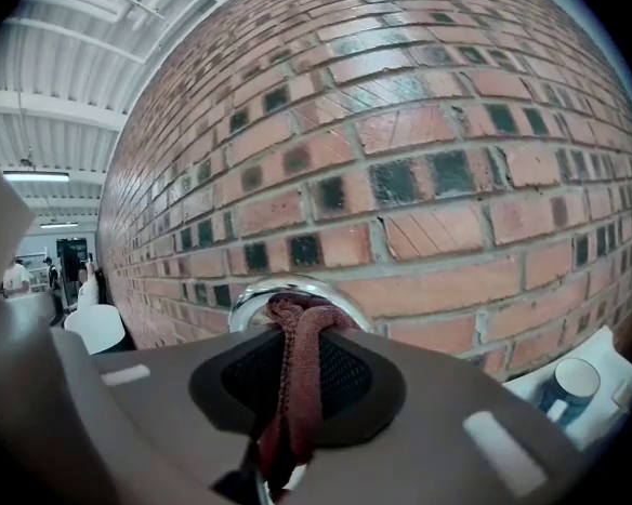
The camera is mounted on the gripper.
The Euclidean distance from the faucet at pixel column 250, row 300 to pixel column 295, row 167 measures 17 cm.
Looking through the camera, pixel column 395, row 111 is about 15 cm away.
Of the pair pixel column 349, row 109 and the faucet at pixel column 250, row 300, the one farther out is pixel column 349, row 109.
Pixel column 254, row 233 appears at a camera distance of 23 cm.
